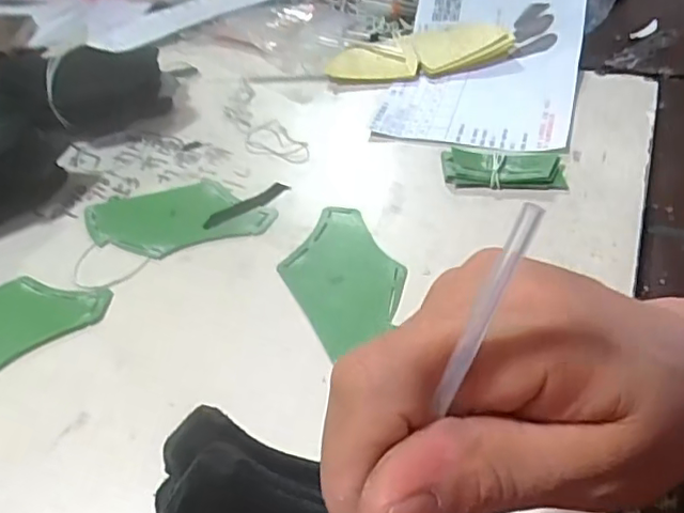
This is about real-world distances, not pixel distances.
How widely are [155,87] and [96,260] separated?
17.6 cm

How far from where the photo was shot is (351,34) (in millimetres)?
603

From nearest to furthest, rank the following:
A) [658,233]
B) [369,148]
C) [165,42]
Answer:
1. [658,233]
2. [369,148]
3. [165,42]

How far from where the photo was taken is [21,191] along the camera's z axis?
463mm

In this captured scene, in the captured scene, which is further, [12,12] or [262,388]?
[12,12]

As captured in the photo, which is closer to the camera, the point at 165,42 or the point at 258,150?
the point at 258,150

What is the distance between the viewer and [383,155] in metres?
0.471

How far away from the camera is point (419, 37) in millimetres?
574

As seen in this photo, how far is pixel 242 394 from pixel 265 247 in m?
0.112

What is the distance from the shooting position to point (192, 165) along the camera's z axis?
490 millimetres

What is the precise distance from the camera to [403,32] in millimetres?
599

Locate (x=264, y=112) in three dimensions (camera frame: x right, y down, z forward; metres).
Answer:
(-0.063, -0.118, 0.528)

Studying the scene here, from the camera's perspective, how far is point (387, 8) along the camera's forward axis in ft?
2.032

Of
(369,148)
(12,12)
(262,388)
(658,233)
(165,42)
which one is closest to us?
(262,388)

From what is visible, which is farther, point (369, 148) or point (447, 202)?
point (369, 148)

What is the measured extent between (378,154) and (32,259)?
250mm

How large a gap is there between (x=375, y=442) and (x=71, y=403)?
0.264 m

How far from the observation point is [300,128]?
0.506 m

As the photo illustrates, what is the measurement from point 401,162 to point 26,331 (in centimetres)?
26.8

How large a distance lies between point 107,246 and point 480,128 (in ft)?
0.923

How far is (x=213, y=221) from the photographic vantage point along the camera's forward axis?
17.20 inches

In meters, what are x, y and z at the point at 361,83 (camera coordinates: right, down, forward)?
(0.017, -0.145, 0.542)

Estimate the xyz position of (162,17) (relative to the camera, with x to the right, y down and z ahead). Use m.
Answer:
(-0.192, -0.256, 0.691)
